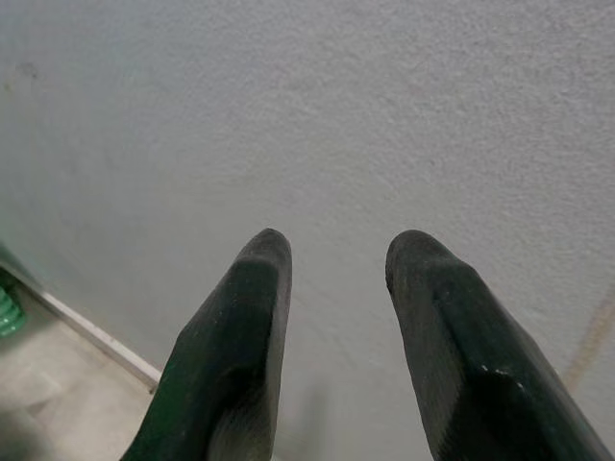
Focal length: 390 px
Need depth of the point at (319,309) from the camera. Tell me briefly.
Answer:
28.8 cm.
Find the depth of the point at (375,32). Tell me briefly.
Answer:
Roughly 16.2 cm from the viewpoint.
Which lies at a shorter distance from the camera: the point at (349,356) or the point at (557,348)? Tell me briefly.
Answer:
The point at (557,348) is nearer the lens.
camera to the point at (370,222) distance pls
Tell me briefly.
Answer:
Depth: 21.9 cm.
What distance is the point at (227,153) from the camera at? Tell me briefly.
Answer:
The point at (227,153) sits about 25.3 cm away.
